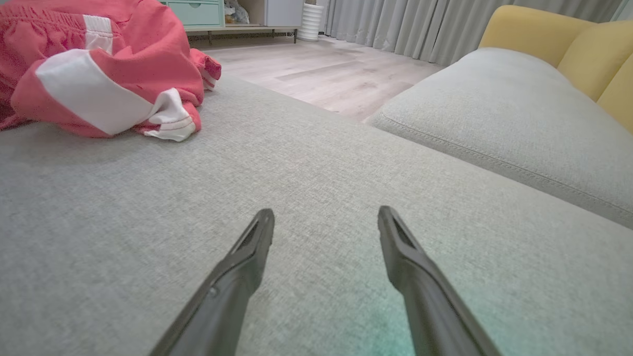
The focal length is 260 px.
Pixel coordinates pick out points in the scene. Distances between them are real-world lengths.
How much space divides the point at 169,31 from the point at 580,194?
0.530 metres

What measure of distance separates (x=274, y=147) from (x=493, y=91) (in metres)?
0.593

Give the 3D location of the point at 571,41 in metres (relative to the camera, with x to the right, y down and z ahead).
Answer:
(1.885, -1.017, 1.839)

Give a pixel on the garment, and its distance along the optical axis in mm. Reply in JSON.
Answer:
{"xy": [92, 65], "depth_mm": 164}

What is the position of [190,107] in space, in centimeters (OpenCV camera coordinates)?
(-10.3, -5.7, 21.5)

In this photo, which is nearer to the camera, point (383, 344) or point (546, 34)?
point (383, 344)

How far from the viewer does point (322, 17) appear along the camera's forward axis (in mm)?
3445

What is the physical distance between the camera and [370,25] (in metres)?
3.438

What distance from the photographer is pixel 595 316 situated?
0.368 feet

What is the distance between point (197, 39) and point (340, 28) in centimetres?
206.5

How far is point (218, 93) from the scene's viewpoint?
0.306 meters

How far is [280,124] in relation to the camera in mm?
253

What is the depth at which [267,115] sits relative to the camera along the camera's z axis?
0.880 ft

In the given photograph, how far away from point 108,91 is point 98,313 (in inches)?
5.67

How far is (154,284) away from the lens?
0.106 meters

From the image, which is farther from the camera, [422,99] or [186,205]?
[422,99]

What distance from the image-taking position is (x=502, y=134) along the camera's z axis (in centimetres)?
40.9

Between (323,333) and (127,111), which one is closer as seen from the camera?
(323,333)
